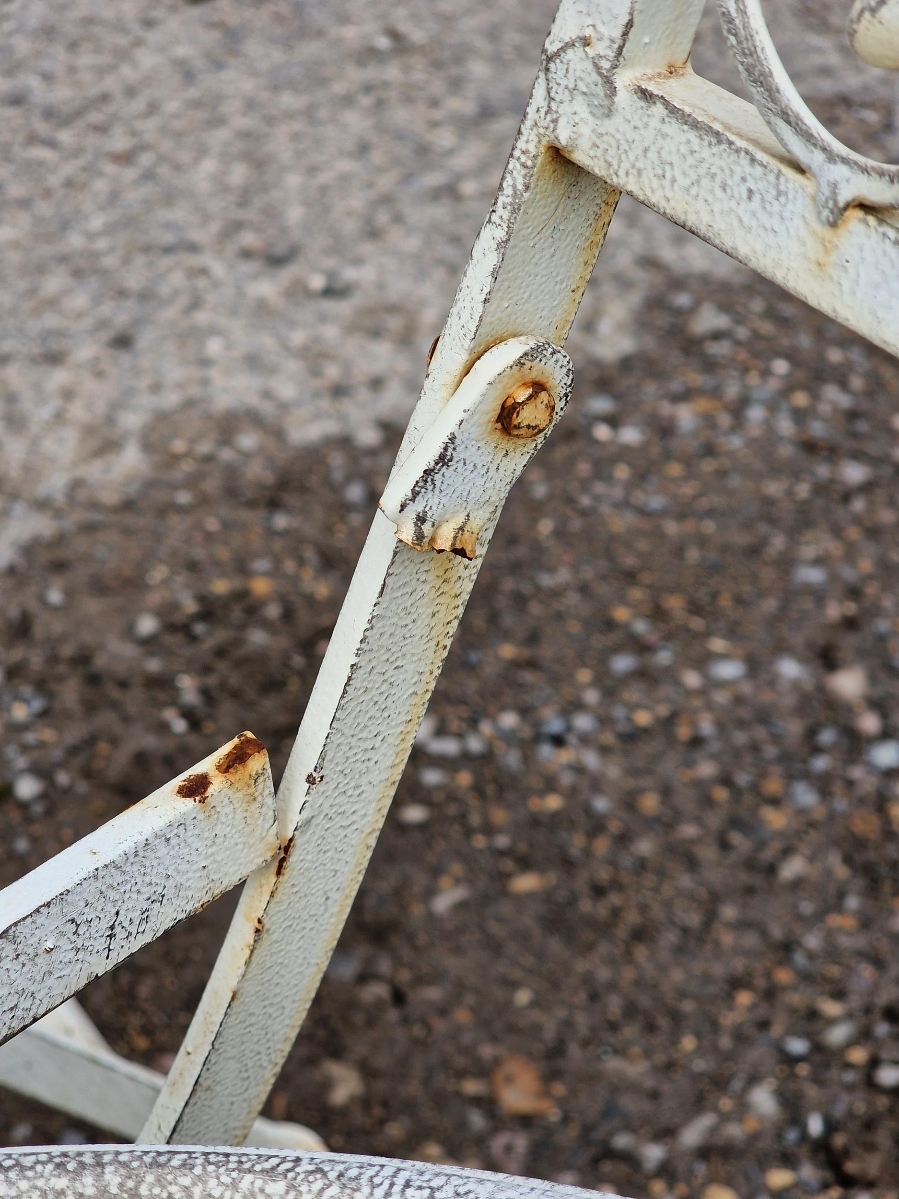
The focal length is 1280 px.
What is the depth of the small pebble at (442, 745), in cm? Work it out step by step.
Opposite edges: (423, 746), (462, 747)
Real span ≈ 2.0 cm
Apparent span = √((462 - 423)² + (747 - 746)²) = 39 px
Depth = focal length × real span / apparent span = 1280 × 2.0 / 39 = 65.6 cm
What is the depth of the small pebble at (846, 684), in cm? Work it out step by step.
Opposite edges: (825, 684), (868, 684)
Real span ≈ 2.2 cm
Apparent span = 868 - 825 = 43 px
Depth = focal length × real span / apparent span = 1280 × 2.2 / 43 = 65.5 cm
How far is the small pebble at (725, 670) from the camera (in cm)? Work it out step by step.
Opposite edges: (708, 670), (747, 670)
Real span ≈ 2.0 cm
Apparent span = 747 - 708 = 39 px
Depth = focal length × real span / apparent span = 1280 × 2.0 / 39 = 65.6 cm
